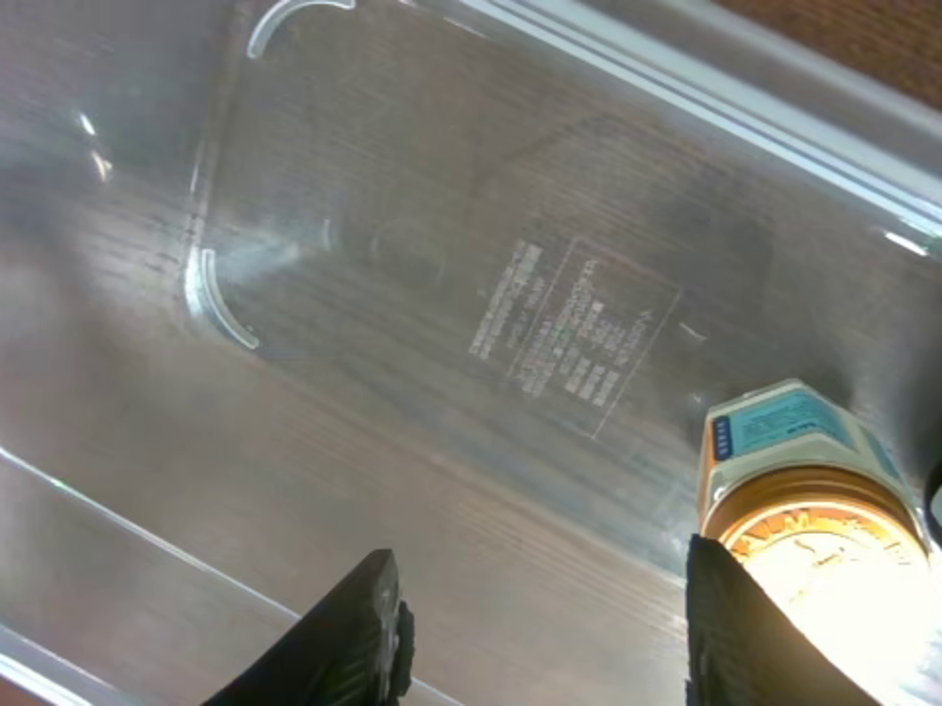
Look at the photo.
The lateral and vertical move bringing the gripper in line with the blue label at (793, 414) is six centimetres to the right and zero centimetres up.
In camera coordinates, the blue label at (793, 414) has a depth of fourteen centimetres.
